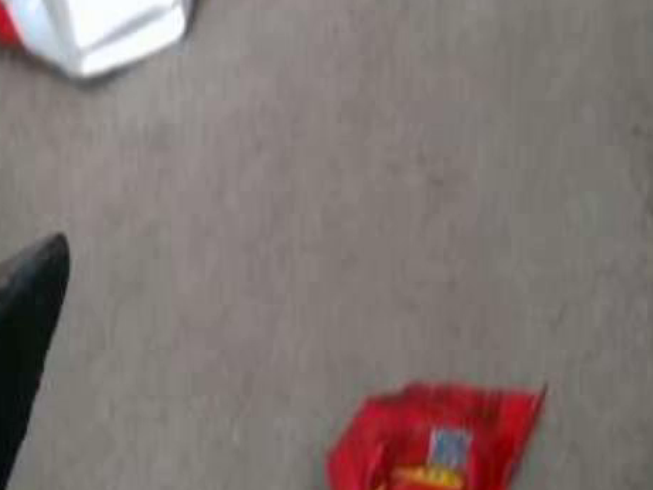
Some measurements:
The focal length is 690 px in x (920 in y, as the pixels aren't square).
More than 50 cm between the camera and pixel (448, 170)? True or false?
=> false
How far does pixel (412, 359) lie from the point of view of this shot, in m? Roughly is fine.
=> I'd say 0.23 m.
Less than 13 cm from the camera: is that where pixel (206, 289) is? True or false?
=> false
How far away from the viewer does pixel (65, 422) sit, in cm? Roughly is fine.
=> Pixel (65, 422) sits about 22 cm away.
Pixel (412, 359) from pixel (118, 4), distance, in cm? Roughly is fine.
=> Just about 15 cm.
